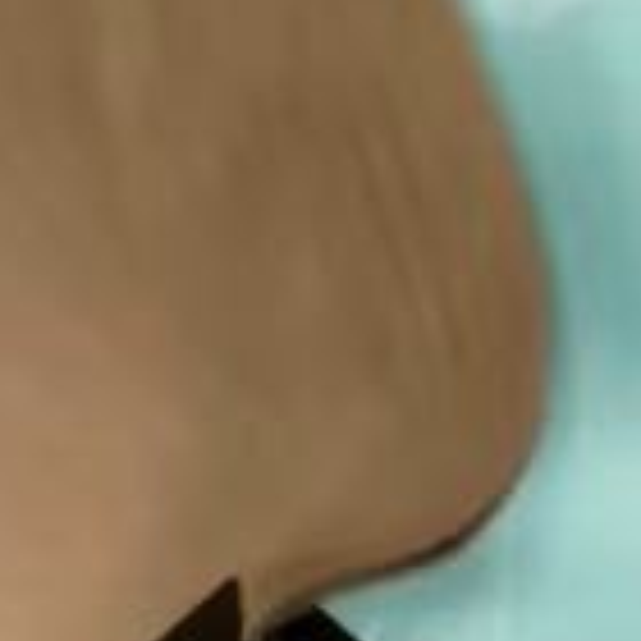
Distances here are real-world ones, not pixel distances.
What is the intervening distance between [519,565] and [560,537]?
0.038ft

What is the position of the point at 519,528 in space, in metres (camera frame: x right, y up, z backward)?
(0.036, -0.038, -0.192)

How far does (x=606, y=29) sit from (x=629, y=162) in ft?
0.06

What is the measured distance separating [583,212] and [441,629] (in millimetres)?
96

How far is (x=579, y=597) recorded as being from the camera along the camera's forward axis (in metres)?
0.19

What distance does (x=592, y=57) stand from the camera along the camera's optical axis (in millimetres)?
150

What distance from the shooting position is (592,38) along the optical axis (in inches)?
5.86

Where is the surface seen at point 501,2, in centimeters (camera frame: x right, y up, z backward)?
(2.5, 4.4, -15.2)

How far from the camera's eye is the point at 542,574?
0.635ft

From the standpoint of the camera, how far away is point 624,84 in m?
0.15

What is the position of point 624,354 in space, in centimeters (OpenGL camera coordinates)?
(4.7, -0.6, -16.7)

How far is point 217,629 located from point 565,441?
6.6 centimetres

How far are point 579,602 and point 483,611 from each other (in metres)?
0.02

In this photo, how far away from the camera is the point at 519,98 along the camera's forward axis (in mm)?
157

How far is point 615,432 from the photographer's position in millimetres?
173

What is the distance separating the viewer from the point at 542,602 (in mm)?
196

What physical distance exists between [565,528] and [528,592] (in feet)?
0.06

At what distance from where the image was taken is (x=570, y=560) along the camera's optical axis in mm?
189
